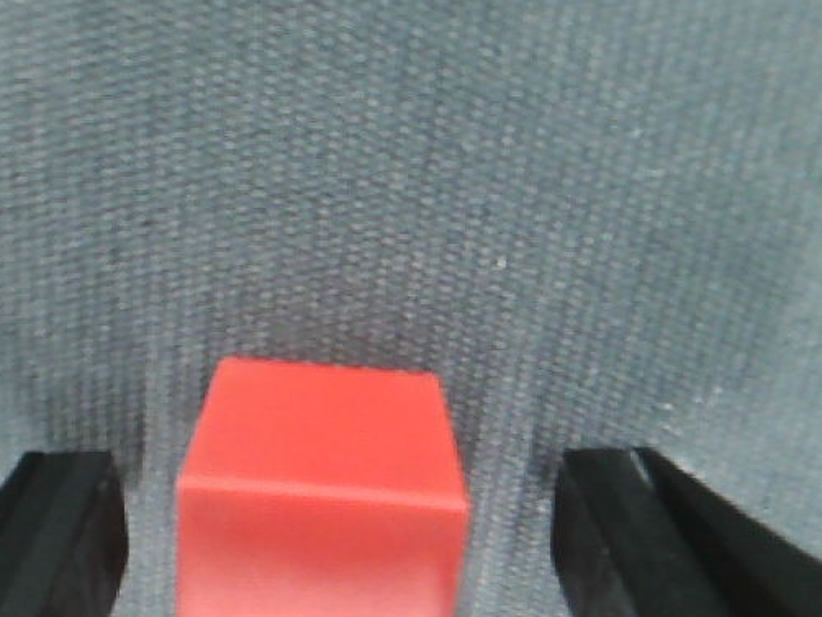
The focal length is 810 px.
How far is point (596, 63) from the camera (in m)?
0.108
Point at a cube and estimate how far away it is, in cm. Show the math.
Location: (321, 542)
Endpoints: (176, 531), (466, 536)
Apparent span = sqrt((466 - 176)^2 + (536 - 531)^2) = 290 px
Actual span: about 3.4 cm
Depth = focal length * actual span / apparent span = 810 * 3.4 / 290 = 9.5 cm
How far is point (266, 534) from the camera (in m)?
0.097
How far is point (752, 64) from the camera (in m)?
0.108
